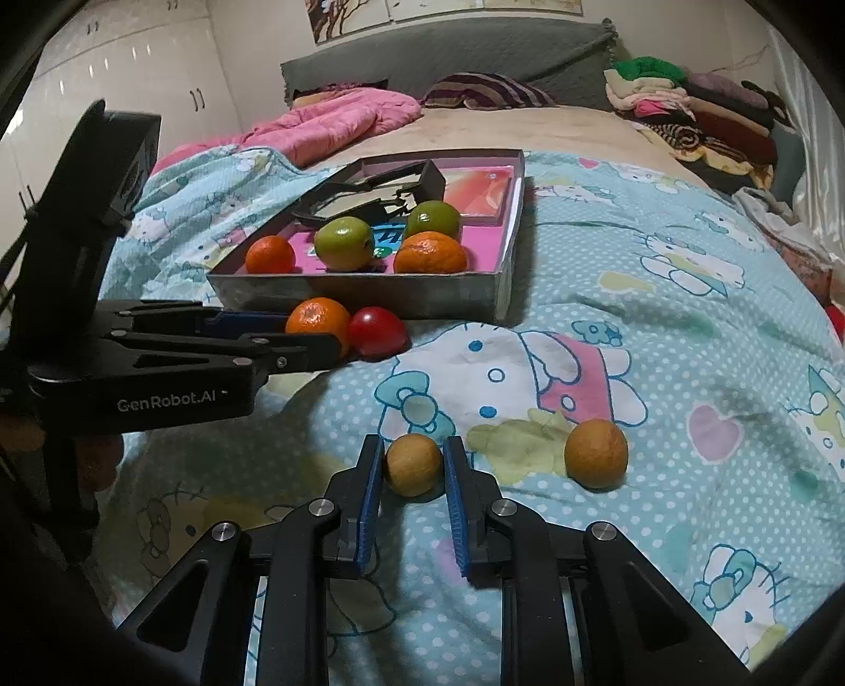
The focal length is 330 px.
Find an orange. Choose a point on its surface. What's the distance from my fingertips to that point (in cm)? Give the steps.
Where the fingertips would meet: pixel (419, 451), depth ≈ 12.9 cm
Orange: pixel (429, 251), depth ≈ 16.0 cm
Ahead = object depth - fingertip depth = 16.0 - 12.9 = 3.1 cm
Right of the fingertips ≈ 0.5 cm
Down from the fingertips ≈ -9.3 cm
Straight-line distance = √(ahead² + right² + down²) = √(3.1² + 0.5² + (-9.3)²) = 9.8 cm
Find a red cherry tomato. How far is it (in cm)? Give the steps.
Position in the image: (376, 332)
Edge pixels: (350, 342), (402, 322)
Size in the image = √((402 - 350)² + (342 - 322)²) = 56 px
Real size ≈ 2.9 cm
Distance from the camera = focal length × real size / size in the image = 330 × 2.9 / 56 = 17.1 cm
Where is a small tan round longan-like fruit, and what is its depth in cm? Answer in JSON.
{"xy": [415, 460], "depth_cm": 11.0}
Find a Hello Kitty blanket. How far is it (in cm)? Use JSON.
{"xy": [661, 320], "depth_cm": 14.1}
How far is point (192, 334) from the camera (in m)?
0.151
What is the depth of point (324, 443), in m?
0.136
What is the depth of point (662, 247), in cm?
19.0
